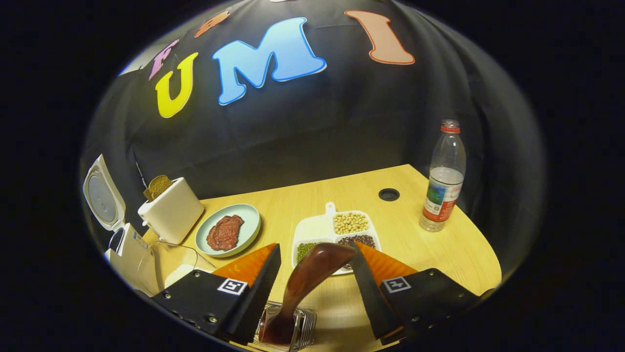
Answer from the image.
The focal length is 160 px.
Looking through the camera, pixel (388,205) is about 12.2 inches away.
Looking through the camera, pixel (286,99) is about 13.6 inches away.
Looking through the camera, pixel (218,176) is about 19.0 inches away.
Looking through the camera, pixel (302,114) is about 14.4 inches away.
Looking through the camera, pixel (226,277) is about 2.6 inches away.
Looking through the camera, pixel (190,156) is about 17.5 inches away.
